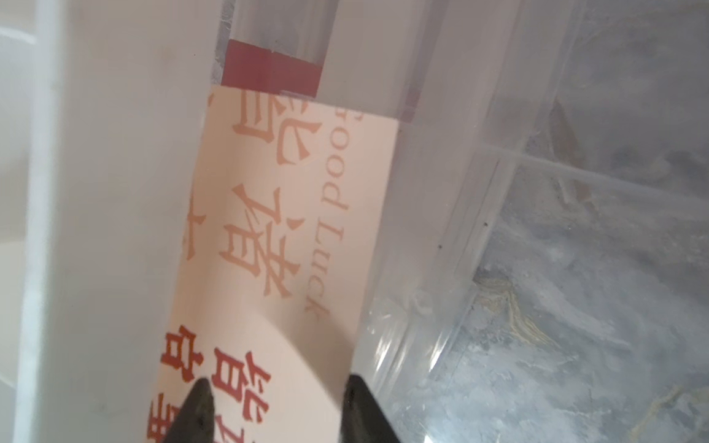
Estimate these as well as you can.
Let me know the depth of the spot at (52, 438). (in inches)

3 inches

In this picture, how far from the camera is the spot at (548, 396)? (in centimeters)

25 centimeters

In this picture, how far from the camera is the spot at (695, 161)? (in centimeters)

20 centimeters

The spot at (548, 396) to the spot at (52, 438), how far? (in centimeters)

23 centimeters

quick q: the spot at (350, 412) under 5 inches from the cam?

yes

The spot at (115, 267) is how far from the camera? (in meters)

0.07 meters

